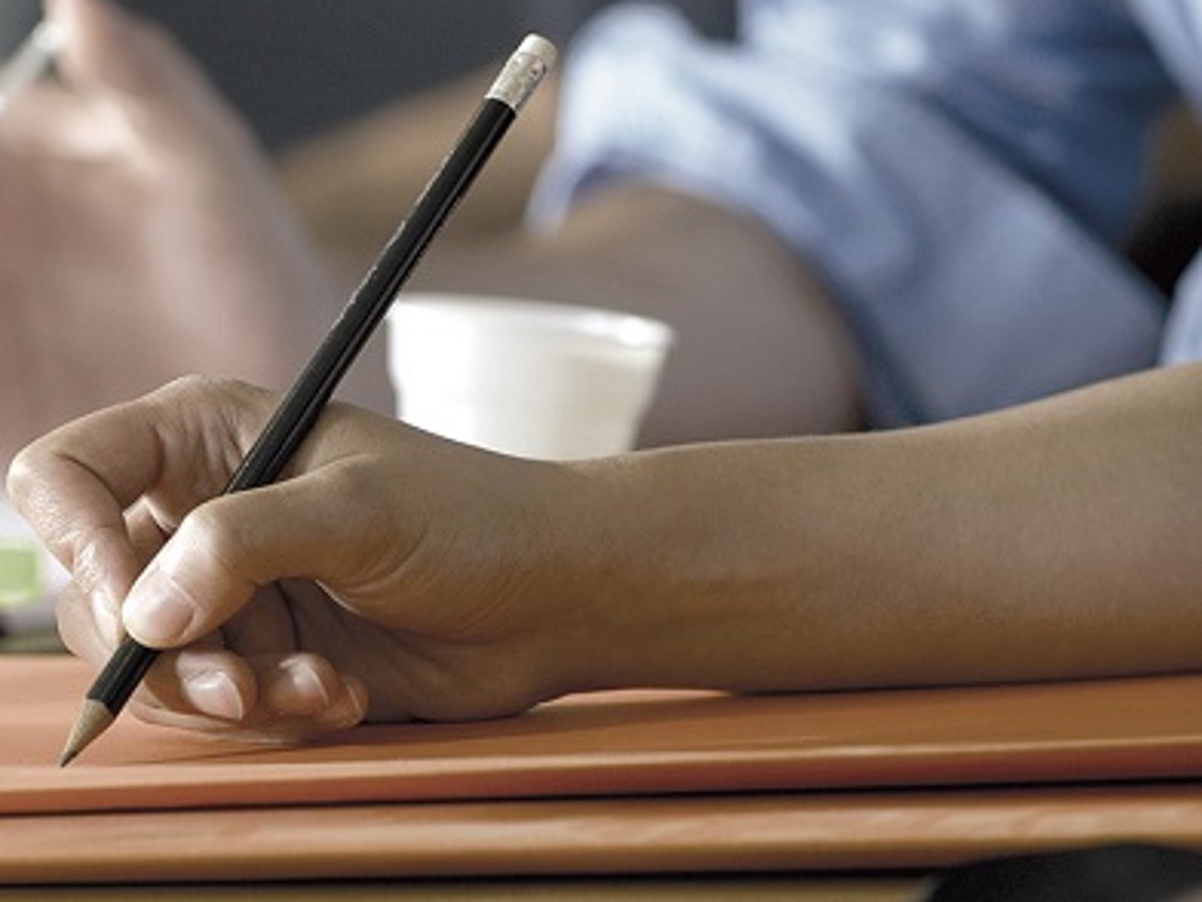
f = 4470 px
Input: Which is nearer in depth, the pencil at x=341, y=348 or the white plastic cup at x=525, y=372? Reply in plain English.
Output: The pencil is the nearer one.
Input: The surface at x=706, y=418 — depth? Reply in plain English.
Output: Roughly 1.52 m.
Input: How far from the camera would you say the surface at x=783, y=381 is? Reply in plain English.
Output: Looks like 1.54 m.
